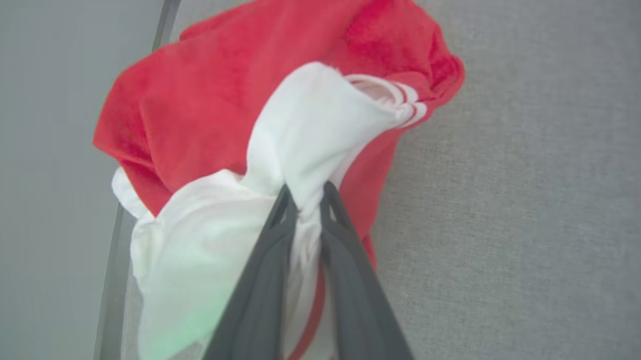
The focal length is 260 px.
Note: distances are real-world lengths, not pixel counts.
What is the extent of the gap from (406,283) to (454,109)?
0.411ft

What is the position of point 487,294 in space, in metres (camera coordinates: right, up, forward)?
(0.111, -0.076, 0.170)

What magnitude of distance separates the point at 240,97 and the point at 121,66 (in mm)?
400

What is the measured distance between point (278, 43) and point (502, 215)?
0.18 meters

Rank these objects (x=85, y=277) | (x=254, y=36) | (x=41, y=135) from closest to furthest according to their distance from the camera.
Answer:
(x=254, y=36)
(x=41, y=135)
(x=85, y=277)

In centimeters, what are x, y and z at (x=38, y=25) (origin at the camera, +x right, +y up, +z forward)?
(-34.9, 19.1, 28.4)

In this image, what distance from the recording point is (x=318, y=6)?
0.14m

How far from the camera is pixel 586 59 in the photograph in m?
0.17

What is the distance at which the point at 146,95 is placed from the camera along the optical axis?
0.17 metres

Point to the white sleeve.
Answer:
(310, 127)

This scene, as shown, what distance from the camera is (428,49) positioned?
5.96 inches

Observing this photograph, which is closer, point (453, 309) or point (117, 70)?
point (453, 309)

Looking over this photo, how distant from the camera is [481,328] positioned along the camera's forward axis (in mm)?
170

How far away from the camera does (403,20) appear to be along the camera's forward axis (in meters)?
0.14

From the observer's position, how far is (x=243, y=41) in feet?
0.51

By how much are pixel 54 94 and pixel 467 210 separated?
0.49 m

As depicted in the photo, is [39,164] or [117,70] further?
[117,70]

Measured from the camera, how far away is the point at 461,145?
0.574 feet
